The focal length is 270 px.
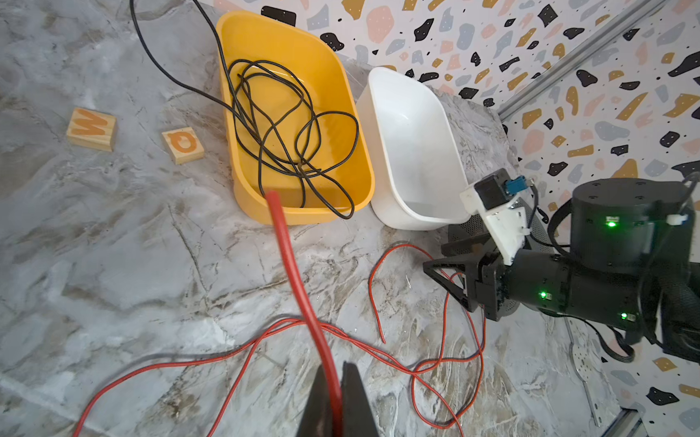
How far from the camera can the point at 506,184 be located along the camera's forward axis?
0.295 m

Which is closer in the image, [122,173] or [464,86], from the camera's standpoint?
[122,173]

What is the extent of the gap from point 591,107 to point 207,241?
2.813 feet

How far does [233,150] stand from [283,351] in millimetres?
190

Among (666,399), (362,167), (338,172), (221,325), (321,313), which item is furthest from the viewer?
(666,399)

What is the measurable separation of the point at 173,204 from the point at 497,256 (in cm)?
34.7

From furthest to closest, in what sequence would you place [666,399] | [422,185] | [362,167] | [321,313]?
[666,399], [422,185], [362,167], [321,313]

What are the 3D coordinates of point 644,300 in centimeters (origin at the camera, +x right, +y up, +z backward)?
(24.8, -6.5, -23.7)

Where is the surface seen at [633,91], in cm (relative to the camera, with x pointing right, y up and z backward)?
(60.7, 25.4, -61.7)

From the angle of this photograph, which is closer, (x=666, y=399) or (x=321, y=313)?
(x=321, y=313)

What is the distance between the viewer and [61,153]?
0.236 m

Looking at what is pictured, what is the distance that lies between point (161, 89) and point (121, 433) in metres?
0.308

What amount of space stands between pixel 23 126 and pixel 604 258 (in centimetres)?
50.5

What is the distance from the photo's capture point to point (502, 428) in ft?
1.262

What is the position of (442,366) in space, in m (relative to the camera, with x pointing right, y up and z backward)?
(0.124, -0.187, -0.369)

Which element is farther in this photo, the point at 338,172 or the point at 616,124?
the point at 616,124

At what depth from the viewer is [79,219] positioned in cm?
22.6

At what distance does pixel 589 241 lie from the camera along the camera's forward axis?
239mm

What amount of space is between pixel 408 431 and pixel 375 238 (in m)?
0.219

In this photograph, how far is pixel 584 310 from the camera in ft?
0.862

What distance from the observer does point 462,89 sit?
70.5cm

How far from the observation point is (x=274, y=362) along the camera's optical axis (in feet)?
0.868

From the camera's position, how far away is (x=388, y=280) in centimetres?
37.3
